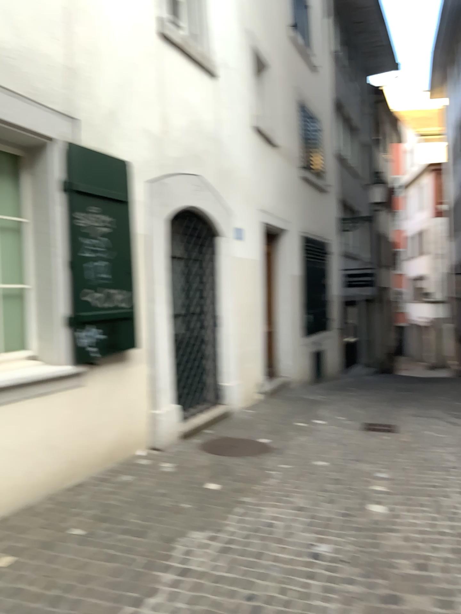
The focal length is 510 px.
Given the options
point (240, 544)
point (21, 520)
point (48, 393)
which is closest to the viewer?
point (240, 544)

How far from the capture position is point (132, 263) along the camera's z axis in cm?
479

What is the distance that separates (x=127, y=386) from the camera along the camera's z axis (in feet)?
15.1

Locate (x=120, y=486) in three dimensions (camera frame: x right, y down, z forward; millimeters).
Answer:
(-808, 1379, 3791)

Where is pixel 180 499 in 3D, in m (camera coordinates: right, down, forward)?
(-0.34, 1.38, 3.57)

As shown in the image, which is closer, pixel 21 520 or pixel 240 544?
pixel 240 544

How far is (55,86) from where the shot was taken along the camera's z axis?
3.78 metres

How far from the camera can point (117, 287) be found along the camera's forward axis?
440 centimetres

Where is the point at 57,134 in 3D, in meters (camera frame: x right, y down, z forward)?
(-1.28, -1.24, 3.83)

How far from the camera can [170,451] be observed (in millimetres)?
4773

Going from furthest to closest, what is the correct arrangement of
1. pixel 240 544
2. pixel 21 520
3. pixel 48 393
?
pixel 48 393, pixel 21 520, pixel 240 544

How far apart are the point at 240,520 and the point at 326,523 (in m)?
0.53

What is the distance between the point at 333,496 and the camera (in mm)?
3604

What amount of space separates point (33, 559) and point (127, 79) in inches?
151

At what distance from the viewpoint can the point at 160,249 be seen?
4996 mm

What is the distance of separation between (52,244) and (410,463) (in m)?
3.39

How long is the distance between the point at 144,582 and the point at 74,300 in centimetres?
214

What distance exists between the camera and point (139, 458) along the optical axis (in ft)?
14.8

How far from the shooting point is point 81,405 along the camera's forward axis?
402cm

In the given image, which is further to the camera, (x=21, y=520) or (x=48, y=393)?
(x=48, y=393)

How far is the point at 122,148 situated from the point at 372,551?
3.63 metres

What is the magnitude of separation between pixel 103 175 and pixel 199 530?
2.77 m

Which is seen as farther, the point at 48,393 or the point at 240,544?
the point at 48,393
